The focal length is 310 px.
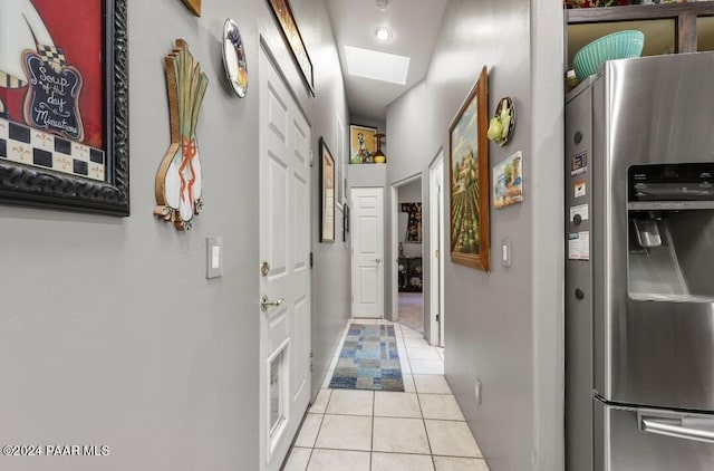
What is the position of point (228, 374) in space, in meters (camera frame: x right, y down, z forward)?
(-0.45, 0.48, 1.06)

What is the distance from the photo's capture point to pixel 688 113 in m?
0.97

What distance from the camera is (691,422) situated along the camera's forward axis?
962 mm

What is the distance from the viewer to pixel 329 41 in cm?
304

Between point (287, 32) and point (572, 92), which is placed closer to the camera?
point (572, 92)

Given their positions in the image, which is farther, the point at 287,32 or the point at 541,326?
the point at 287,32

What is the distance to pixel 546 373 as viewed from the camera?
46.3 inches

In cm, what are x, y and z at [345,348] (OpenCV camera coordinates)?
(-13, 128, 348)

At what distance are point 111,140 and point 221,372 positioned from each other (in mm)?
772

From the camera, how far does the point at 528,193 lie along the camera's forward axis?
4.02 feet

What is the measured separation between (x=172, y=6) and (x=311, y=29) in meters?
1.81

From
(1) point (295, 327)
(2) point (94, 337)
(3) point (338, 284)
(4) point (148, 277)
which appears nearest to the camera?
(2) point (94, 337)

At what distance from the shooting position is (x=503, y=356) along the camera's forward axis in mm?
1471

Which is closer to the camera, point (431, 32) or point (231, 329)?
point (231, 329)

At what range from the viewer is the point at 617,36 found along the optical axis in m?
1.10

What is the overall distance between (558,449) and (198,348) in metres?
1.34

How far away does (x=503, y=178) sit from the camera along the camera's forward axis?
4.74 ft

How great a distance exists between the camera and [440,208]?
11.7ft

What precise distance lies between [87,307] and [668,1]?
214 centimetres

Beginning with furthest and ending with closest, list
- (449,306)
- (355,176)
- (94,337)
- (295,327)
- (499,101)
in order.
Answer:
(355,176) > (449,306) > (295,327) > (499,101) > (94,337)

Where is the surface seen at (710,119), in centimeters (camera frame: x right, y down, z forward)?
(110, -36, 96)

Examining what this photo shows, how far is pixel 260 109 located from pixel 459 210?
151cm

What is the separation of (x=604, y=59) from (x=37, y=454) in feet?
5.90
